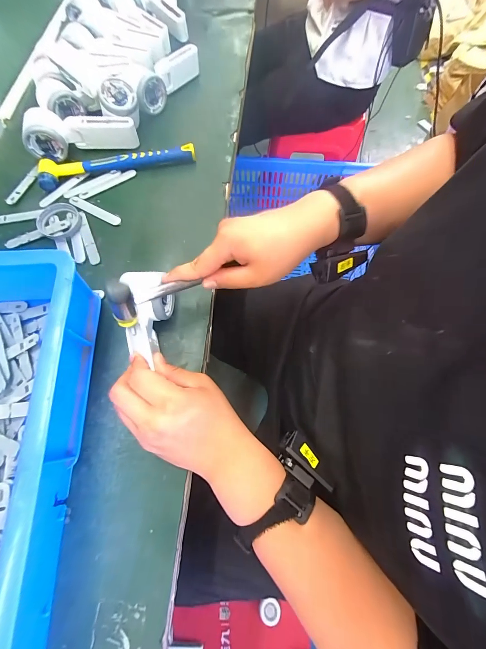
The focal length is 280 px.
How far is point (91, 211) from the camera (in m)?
0.43
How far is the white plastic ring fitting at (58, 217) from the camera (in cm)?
41.0
